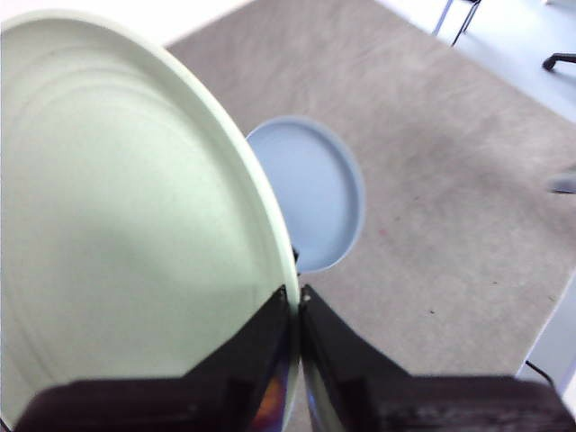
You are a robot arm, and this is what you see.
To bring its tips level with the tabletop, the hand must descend 416 mm.
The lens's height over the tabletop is 537 mm.
